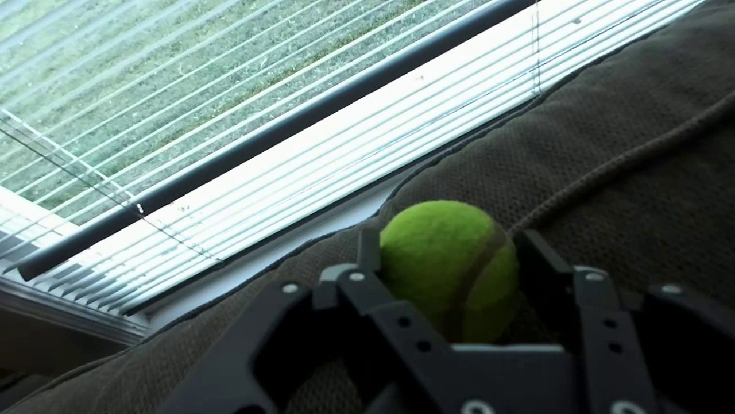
Which one's further back, the yellow-green tennis ball located at column 445, row 275 or the spot at pixel column 174, row 286?
Answer:
the spot at pixel column 174, row 286
Which one's further back, the spot at pixel column 23, row 320 or the spot at pixel column 183, row 342?
Answer:
the spot at pixel column 23, row 320
Which one's further back, the spot at pixel column 535, row 81 or the spot at pixel column 502, row 252?
Answer:
the spot at pixel column 535, row 81
what depth is the spot at pixel column 18, row 107 at
In cm, please.
Answer:
roughly 38.4 cm
Estimate the distance between the camera and the spot at pixel column 392, row 62. In cm, please.
Answer:
roughly 46.7 cm
Quick check: how far is the spot at pixel column 392, row 62 from the yellow-green tennis ball located at column 445, row 275? In cm, please.
Answer:
roughly 36.8 cm
